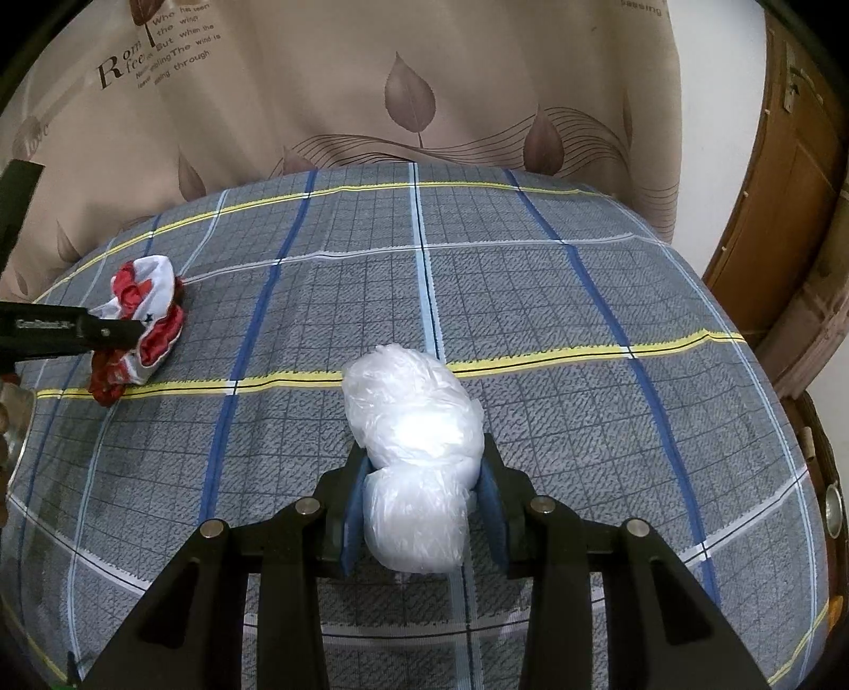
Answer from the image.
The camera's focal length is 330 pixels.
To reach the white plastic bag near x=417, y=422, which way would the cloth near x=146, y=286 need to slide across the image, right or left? right
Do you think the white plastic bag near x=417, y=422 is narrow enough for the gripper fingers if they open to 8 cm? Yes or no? Yes
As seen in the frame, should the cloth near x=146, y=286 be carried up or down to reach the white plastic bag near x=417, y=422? down
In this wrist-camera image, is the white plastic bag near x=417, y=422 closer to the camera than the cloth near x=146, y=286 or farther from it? closer
